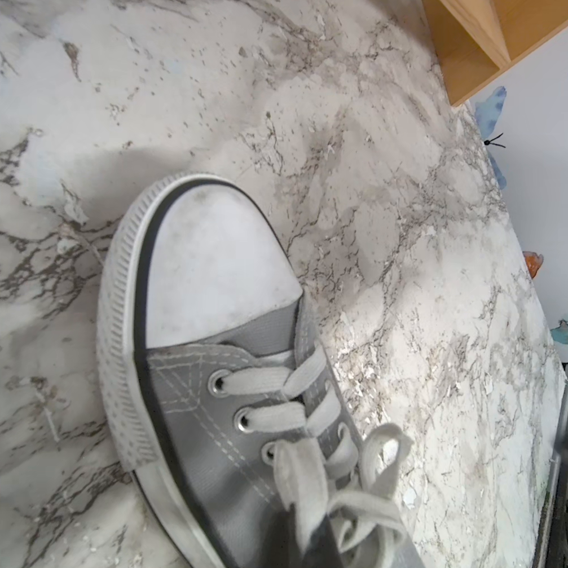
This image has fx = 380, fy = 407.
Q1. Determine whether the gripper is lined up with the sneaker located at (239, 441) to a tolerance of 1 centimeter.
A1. No

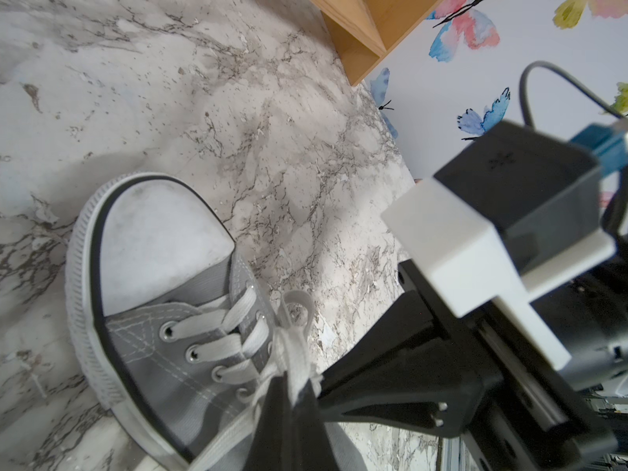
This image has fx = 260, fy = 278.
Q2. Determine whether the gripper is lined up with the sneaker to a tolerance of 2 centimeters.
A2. No

